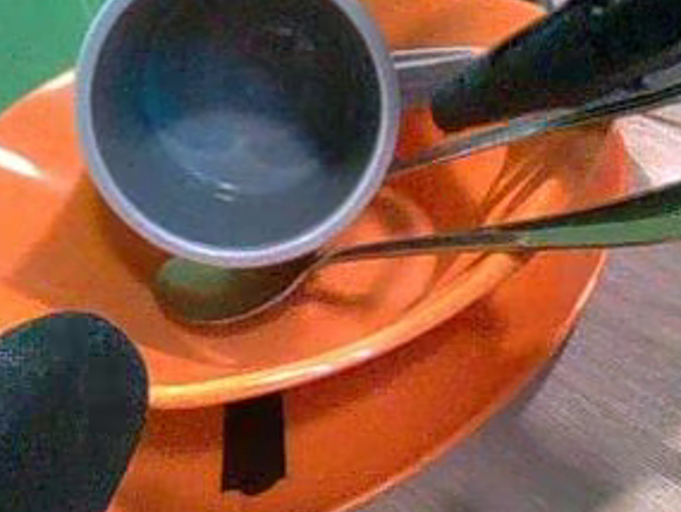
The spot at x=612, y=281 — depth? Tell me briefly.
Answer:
About 28.1 cm.
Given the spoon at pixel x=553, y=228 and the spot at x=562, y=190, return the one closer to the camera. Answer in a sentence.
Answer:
The spoon at pixel x=553, y=228 is nearer the lens.
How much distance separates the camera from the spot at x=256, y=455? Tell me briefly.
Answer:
Roughly 24.5 cm.
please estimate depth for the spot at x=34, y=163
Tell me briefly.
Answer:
29.9 cm, roughly.
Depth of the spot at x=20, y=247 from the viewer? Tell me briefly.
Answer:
About 27.9 cm.
